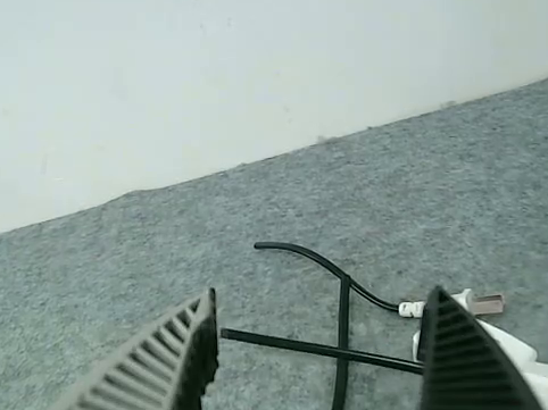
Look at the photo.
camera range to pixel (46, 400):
0.30m.
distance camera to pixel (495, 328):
0.24m.
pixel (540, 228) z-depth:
0.31m.
